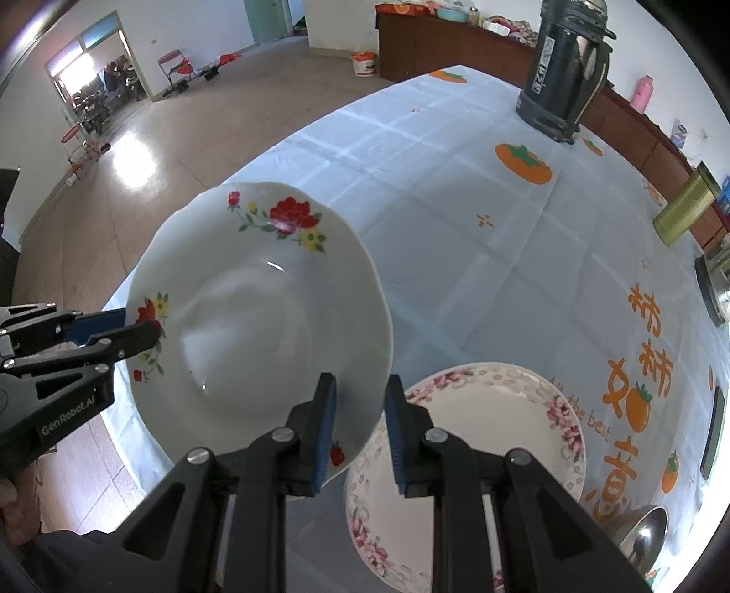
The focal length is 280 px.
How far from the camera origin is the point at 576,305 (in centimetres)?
21.7

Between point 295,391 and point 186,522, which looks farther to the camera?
point 295,391

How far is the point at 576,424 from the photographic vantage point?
0.14 meters

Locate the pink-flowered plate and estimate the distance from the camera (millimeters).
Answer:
(493, 420), 171 millimeters

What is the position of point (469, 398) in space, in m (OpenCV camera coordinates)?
(0.080, 0.061, 0.179)

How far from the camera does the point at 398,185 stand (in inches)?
11.02

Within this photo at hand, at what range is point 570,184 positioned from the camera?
28.3 centimetres

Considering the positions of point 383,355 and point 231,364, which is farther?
point 231,364

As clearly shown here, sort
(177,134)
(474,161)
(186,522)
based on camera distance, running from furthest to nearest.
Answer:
(177,134)
(474,161)
(186,522)

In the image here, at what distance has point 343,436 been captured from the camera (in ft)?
0.38

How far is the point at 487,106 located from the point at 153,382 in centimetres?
60.4

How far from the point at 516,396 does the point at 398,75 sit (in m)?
2.88

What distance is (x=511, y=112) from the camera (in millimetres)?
361

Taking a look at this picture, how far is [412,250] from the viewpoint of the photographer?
0.809 feet

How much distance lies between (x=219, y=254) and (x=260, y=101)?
2.82 meters

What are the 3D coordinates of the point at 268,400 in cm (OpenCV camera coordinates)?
(-4.8, 4.8, 14.1)

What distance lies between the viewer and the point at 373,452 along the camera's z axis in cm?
16.3

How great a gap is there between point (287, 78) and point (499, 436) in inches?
135.73
